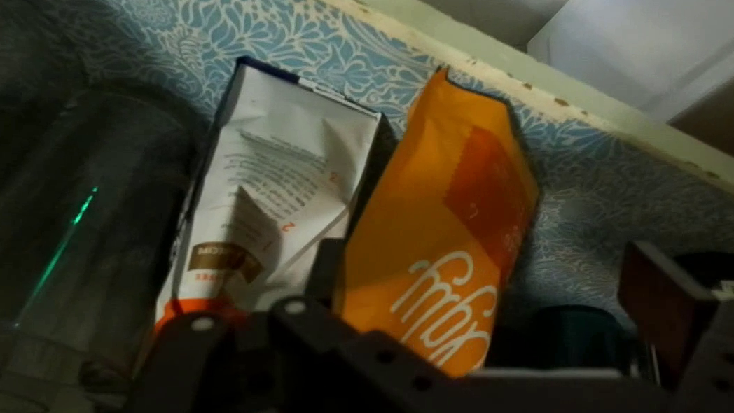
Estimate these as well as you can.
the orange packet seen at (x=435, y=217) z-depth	21.8 centimeters
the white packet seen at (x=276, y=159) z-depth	20.8 centimeters
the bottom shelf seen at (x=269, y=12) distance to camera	21.7 centimeters
